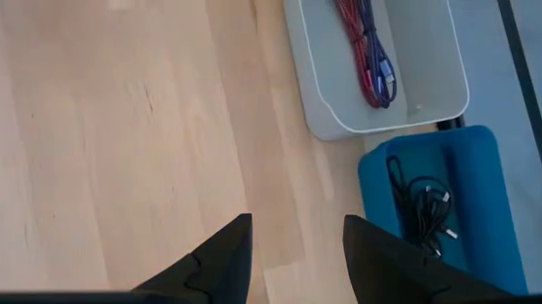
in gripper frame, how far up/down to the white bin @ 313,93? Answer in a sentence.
It's 0.9in up.
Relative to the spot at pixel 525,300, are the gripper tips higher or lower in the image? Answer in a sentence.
In the image, the gripper tips appear higher than the spot at pixel 525,300.
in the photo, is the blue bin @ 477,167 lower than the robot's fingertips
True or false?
False.
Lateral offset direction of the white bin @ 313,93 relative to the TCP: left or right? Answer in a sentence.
The answer is right.
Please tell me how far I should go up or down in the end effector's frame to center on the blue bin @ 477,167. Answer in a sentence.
Shift 2.1in down.
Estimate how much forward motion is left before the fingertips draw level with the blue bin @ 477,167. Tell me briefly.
Roughly 8.6in.
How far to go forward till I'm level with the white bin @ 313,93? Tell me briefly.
Something like 8.2in.
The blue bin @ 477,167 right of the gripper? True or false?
True.
